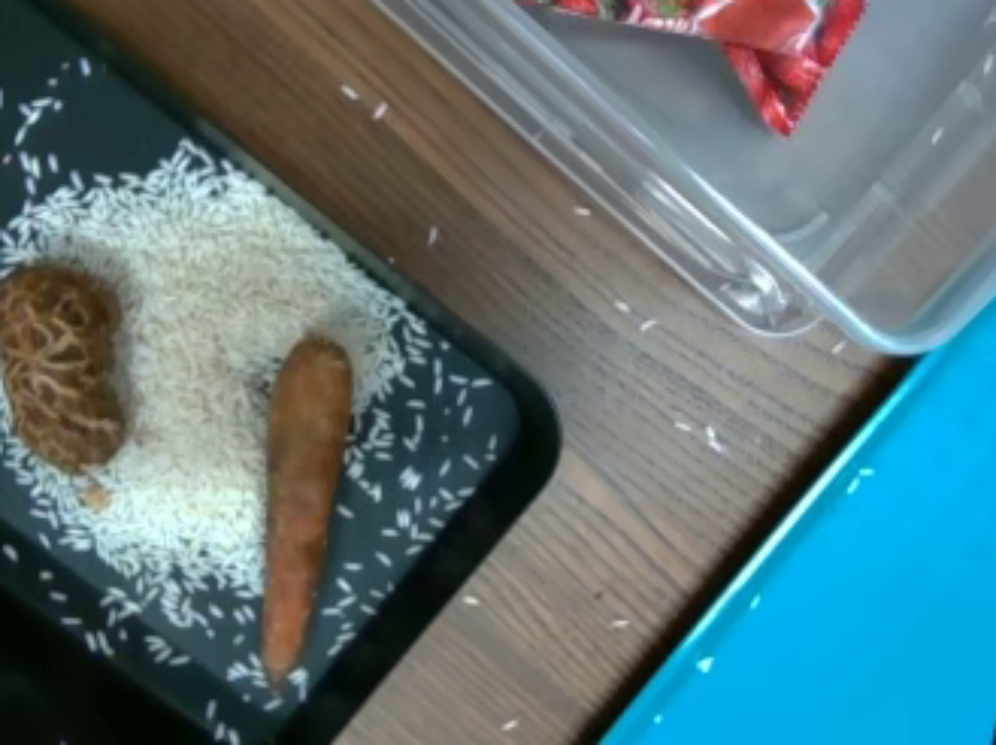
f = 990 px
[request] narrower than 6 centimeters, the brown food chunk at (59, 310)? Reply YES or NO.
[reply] YES.
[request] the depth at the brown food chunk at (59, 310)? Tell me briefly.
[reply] 30.9 centimeters from the camera.
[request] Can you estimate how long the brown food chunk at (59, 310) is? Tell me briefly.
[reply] My estimate is 6.7 centimeters.
